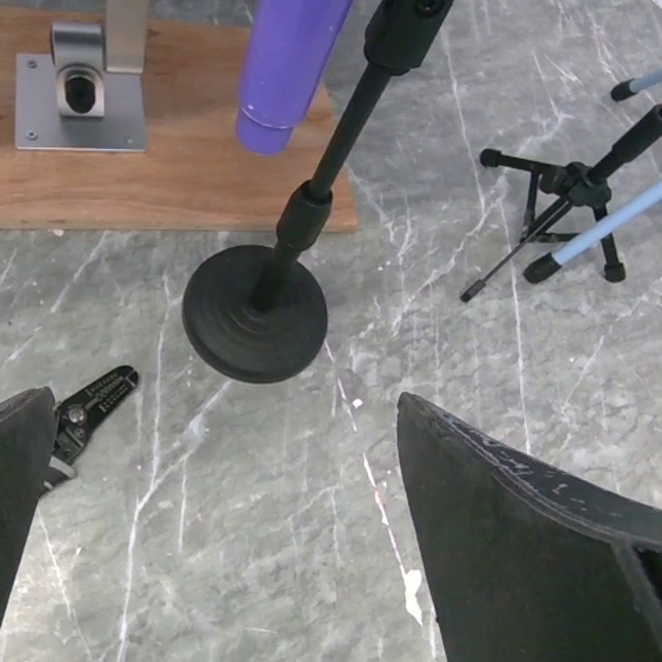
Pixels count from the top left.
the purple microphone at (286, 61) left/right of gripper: right
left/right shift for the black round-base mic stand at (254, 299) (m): 0.01 to the right
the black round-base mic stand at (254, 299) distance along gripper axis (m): 0.21
